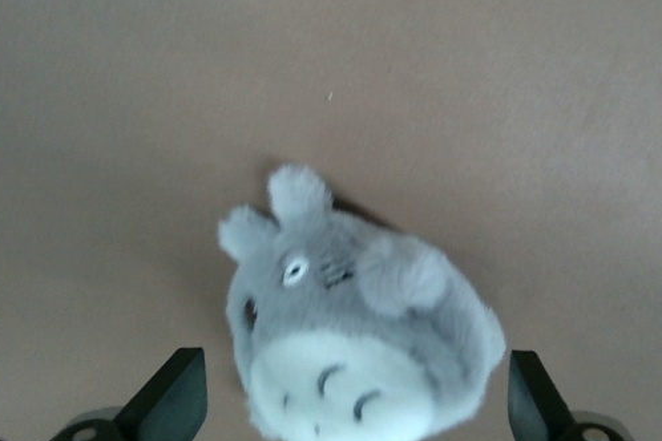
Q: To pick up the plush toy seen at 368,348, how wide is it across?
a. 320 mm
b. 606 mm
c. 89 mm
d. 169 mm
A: c.
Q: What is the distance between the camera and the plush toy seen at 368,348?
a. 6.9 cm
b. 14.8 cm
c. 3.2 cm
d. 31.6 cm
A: b.
